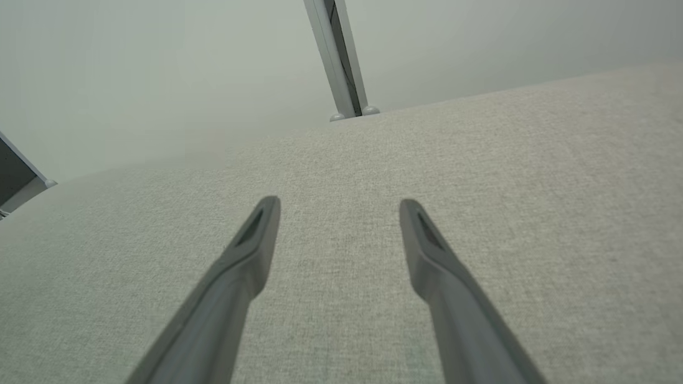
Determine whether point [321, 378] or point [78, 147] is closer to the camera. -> Point [321, 378].
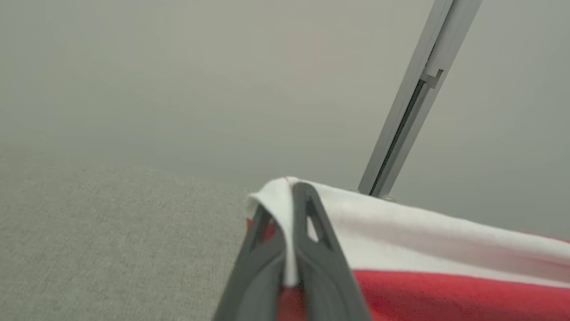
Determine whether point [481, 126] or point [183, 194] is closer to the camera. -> Point [183, 194].
